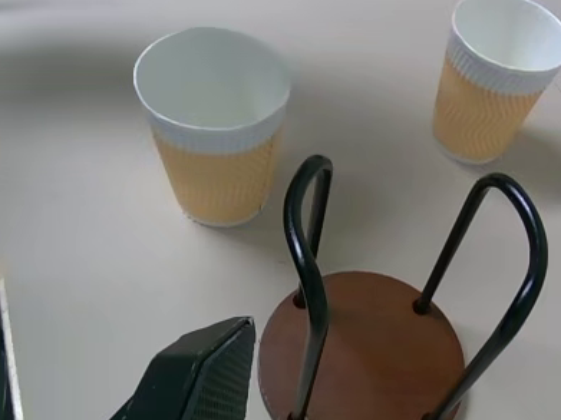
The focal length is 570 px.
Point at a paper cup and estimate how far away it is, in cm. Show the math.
Pixel: (211, 86)
Opposite edges: (193, 29), (259, 211)
Span in the image = sqrt((259 - 193)^2 + (211 - 29)^2) = 194 px
Physical span ≈ 10.1 cm
Depth = focal length * physical span / span in the image = 570 * 10.1 / 194 = 29.7 cm
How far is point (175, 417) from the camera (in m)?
0.068
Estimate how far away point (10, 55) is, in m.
0.374
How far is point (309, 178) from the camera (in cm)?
18.6
